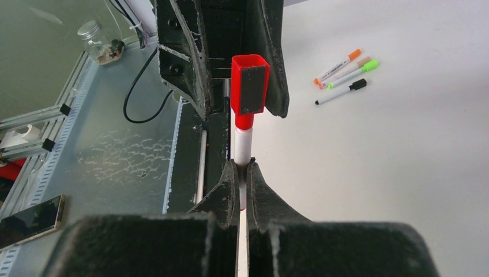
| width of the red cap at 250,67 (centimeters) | 1.5 |
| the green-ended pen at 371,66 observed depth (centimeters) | 49.5 |
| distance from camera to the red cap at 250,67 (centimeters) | 9.6 |
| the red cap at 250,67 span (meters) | 0.034 |
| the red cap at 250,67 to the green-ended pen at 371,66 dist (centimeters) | 48.4 |
